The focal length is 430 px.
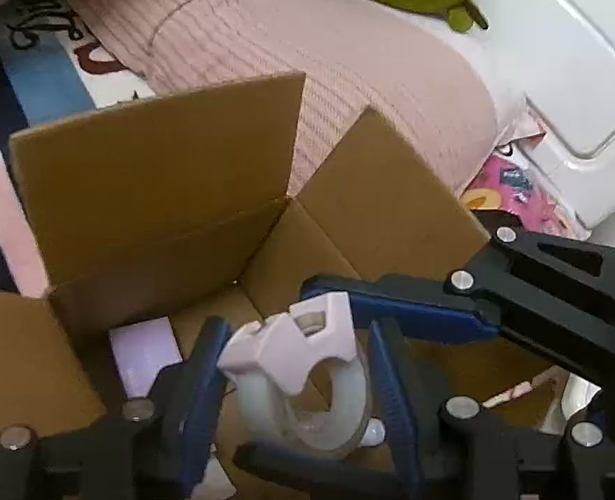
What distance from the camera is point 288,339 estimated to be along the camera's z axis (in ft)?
0.32

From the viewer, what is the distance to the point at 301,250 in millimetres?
242

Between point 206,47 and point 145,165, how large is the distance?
242 mm

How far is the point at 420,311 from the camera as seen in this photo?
11.4 centimetres

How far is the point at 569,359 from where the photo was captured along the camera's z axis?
0.11m

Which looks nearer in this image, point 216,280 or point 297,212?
point 297,212

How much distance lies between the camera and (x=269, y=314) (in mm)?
290

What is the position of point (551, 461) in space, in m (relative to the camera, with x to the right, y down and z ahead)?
(0.049, 0.044, 0.069)

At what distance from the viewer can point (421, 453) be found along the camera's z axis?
7.1 centimetres

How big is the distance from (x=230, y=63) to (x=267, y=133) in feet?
0.62

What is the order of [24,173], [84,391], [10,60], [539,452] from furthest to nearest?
[10,60] > [84,391] > [24,173] > [539,452]

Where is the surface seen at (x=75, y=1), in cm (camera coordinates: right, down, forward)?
(-25.6, -26.9, 36.2)

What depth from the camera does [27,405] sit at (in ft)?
0.33

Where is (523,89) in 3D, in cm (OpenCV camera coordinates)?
(31.0, -22.2, 52.5)

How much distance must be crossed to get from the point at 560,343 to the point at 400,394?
0.192 feet

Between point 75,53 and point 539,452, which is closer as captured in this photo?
point 539,452

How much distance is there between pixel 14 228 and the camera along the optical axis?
0.835ft

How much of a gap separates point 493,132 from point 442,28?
15.3 cm

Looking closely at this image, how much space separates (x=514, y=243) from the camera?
5.12 inches

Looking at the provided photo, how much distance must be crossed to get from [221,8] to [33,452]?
1.326 feet

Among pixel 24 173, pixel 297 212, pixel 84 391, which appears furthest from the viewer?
pixel 297 212

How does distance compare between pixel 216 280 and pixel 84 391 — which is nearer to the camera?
pixel 84 391

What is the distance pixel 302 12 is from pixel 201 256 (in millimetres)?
316
